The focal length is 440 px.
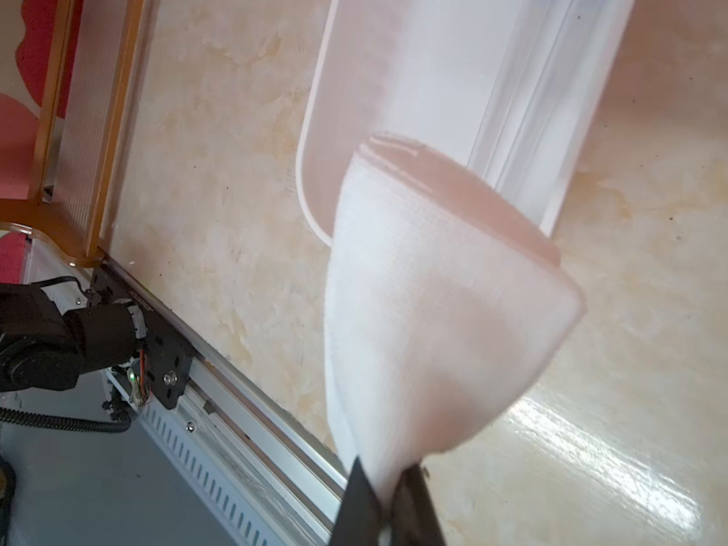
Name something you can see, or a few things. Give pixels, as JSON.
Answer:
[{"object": "folded white cloth", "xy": [437, 324]}]

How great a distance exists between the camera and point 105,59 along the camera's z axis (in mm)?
518

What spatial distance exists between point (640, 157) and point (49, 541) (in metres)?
0.847

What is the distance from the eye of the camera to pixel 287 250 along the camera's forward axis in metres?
0.382

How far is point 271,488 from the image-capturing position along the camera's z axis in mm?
413

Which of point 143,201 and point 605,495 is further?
point 143,201

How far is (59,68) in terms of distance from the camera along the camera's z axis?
0.577m

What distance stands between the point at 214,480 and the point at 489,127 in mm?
399

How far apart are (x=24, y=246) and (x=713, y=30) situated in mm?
849

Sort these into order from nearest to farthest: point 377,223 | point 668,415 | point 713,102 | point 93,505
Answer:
point 377,223, point 713,102, point 668,415, point 93,505

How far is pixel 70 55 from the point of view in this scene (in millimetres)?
580

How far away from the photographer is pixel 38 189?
628 millimetres

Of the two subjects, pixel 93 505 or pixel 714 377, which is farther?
pixel 93 505

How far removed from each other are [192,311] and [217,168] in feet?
0.451

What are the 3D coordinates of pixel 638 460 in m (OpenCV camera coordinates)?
(0.148, 0.093, 0.244)

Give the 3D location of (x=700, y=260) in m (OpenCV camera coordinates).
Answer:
(0.170, -0.007, 0.218)

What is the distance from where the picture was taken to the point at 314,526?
1.274 feet

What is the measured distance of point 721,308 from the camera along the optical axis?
0.215 meters
